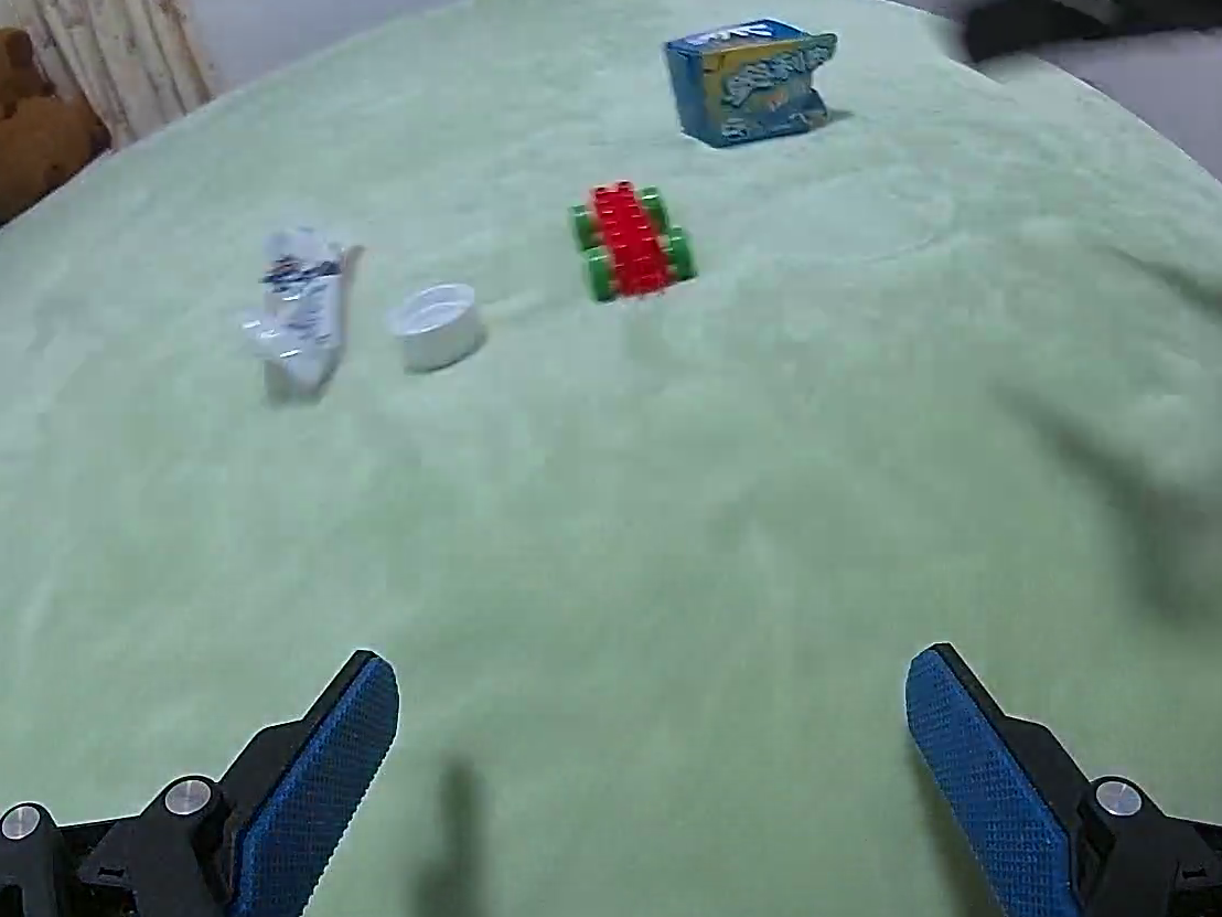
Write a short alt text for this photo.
A robot gripper with blue pads reaches over a pale green surface with a few small items scattered on it.
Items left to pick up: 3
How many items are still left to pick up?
There are 3 items left to pick up.
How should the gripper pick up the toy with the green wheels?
Close the fingers gently across its red body and keep a steady grip, since the wheels may let it roll.
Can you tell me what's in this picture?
On a light green surface there are a crumpled white wrapper, a round white cap, a red and green wheeled toy and a blue and yellow box, with a brown plush-looking object at the left edge and two gripper fingers in front.
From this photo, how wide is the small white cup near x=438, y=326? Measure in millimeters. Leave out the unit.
31
